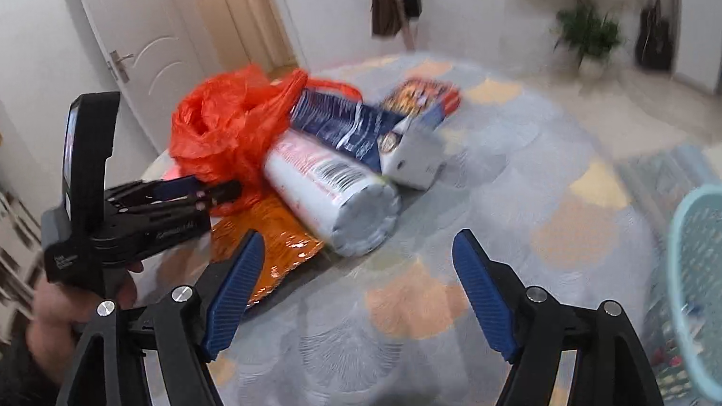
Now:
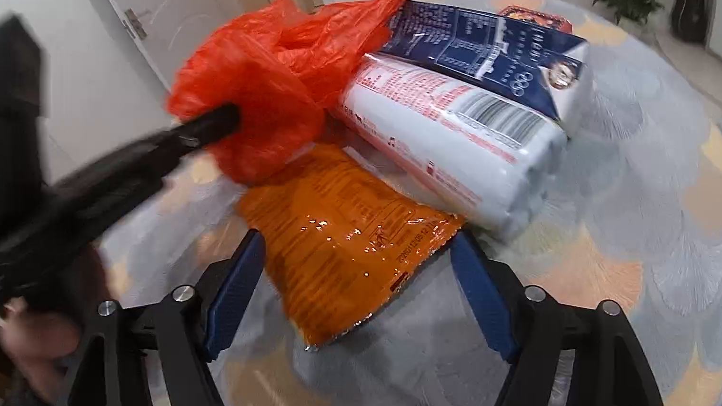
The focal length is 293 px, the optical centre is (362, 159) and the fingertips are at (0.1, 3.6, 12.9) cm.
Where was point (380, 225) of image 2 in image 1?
[273, 245]
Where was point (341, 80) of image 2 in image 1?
[256, 148]
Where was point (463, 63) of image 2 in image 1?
[331, 137]
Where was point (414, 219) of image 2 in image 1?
[293, 242]
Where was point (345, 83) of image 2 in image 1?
[264, 149]
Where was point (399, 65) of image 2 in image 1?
[298, 137]
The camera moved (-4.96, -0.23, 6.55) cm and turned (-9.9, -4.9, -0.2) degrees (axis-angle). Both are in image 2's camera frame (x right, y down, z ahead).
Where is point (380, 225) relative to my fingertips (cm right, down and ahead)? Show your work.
In image 1: (273, 245)
Lens distortion: too large to triangulate
Depth ≈ 11.8 cm
Right of the camera = (x − centre x) × depth / focal length = (380 − 362) × 11.8 / 293 = 0.7 cm
Down from the camera = (y − centre y) × depth / focal length = (225 − 159) × 11.8 / 293 = 2.7 cm
Offset = (right, down, depth) − fingertips = (0.7, 2.7, 11.8) − (0.1, 3.6, 12.9) = (0.6, -0.9, -1.1) cm
Between the fingers? maybe
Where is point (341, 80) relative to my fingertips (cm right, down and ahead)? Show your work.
In image 1: (256, 148)
Lens distortion: too large to triangulate
Depth ≈ 15.0 cm
Right of the camera ≈ -1.1 cm
Down from the camera ≈ -4.2 cm
Offset = (right, down, depth) − fingertips = (-1.1, -4.2, 15.0) − (0.1, 3.6, 12.9) = (-1.2, -7.8, 2.1) cm
Between the fingers? no
